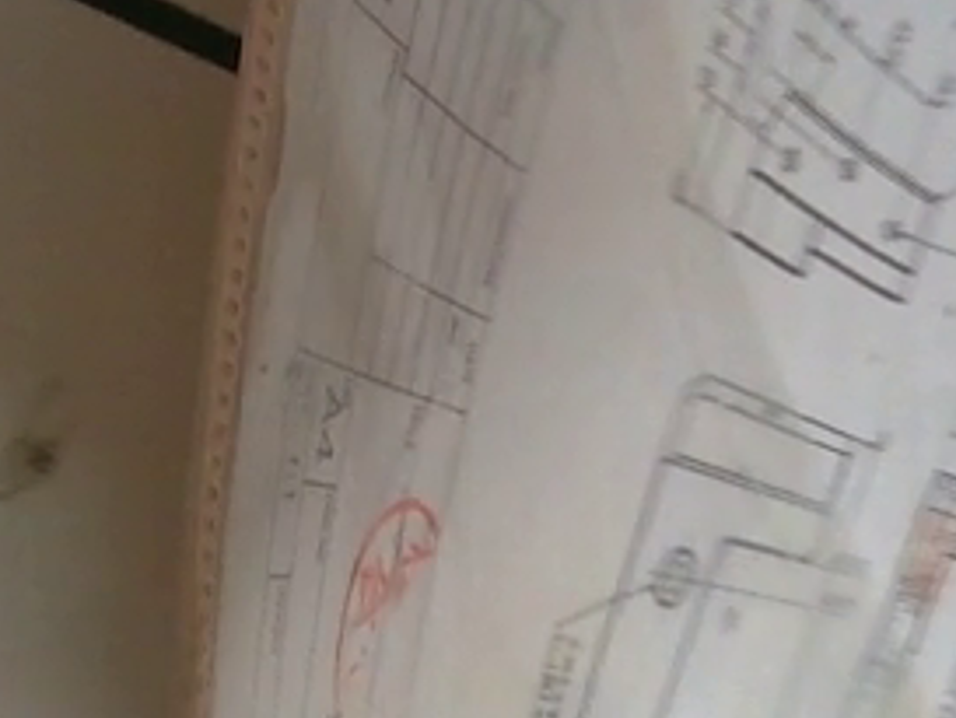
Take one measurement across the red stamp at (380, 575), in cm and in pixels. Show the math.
Real size ~ 1.9 cm
Edges: (337, 645), (425, 506)
Size in the image = sqrt((425 - 337)**2 + (645 - 506)**2) = 165 px
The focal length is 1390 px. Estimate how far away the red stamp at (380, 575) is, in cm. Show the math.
Depth = focal length * real size / size in the image = 1390 * 1.9 / 165 = 16.0 cm
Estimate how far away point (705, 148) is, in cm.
18.3
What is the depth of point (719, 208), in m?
0.187
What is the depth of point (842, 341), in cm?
20.8
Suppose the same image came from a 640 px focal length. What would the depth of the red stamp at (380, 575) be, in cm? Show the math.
Depth = focal length * real size / size in the image = 640 * 1.9 / 165 = 7.4 cm
